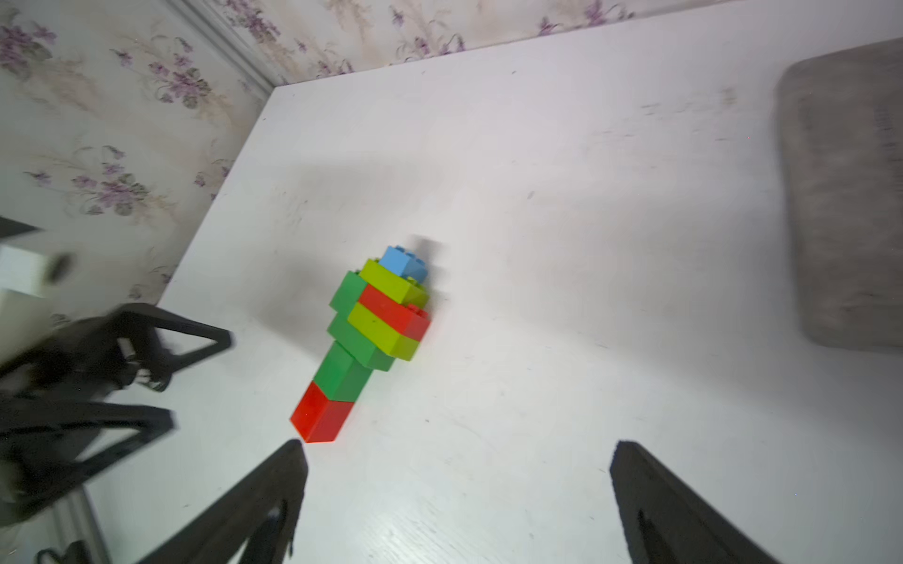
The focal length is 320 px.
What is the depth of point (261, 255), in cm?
46.7
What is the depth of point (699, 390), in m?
0.192
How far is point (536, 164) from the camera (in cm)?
30.1
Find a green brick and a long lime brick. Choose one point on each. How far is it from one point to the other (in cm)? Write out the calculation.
Green brick: at (340, 379), depth ≈ 28.2 cm
Long lime brick: at (393, 343), depth ≈ 26.7 cm
Gap in the image plane ≈ 6.0 cm
Depth gap = 28.2 - 26.7 = 1.5 cm
Distance = √(gap in the image plane² + depth gap²) = √(6.0² + 1.5²) = 6.2 cm
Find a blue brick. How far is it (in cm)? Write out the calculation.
Pixel: (400, 261)
Opposite edges: (385, 252), (426, 276)
Span in pixels = √((426 - 385)² + (276 - 252)²) = 48 px
Real span ≈ 4.4 cm
Distance = focal length × real span / span in pixels = 320 × 4.4 / 48 = 29.3 cm
